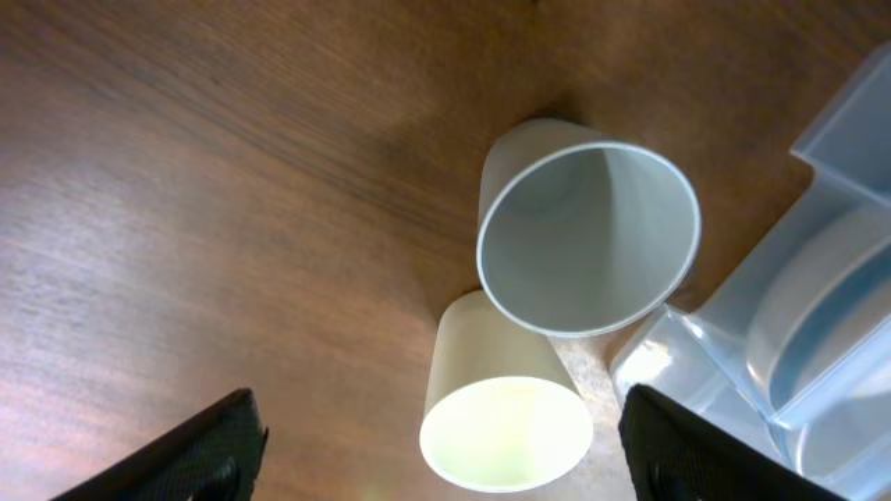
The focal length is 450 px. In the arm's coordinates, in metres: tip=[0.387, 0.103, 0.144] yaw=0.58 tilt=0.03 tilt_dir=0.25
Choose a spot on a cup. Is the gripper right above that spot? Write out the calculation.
Cup: pixel (592, 221)
Where the gripper would land: (438, 182)
Error right in the image: about 0.075 m
Error up in the image: about -0.012 m
Image right, in the arm's axes = (cos(yaw), sin(yaw)) = (cos(0.58), sin(0.58)) = (0.836, 0.548)
Image up, in the arm's axes = (-sin(yaw), cos(yaw)) = (-0.548, 0.836)
Move = error right * image right + error up * image up = 0.075 * (0.836, 0.548) + (-0.012) * (-0.548, 0.836) = (0.069, 0.031) m
New position = tip + move = (0.387, 0.103) + (0.069, 0.031) = (0.456, 0.134) m
Length of the move = sqrt(0.069^2 + 0.031^2) = 0.076 m
Lined up (within 0.02 m)? 0.076 >= 0.02, so no
